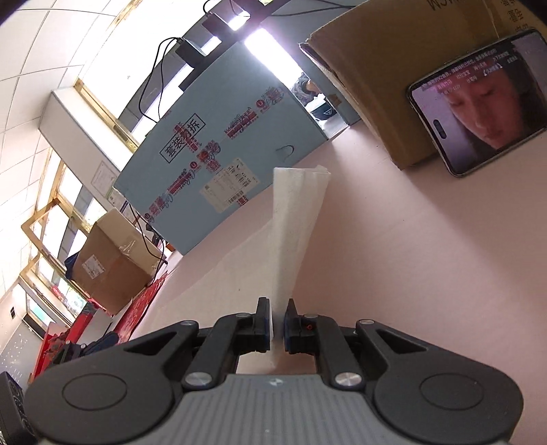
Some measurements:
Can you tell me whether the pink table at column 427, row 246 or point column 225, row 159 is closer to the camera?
The pink table at column 427, row 246.

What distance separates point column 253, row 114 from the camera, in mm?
~464 mm.

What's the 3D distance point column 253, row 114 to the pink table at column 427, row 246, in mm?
~439 mm.

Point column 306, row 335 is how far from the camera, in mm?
~93 mm.

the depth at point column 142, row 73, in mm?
~2582 mm.

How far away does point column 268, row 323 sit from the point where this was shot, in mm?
~107 mm.

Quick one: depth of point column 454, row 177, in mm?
~154 mm.

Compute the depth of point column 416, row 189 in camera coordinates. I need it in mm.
~181 mm.

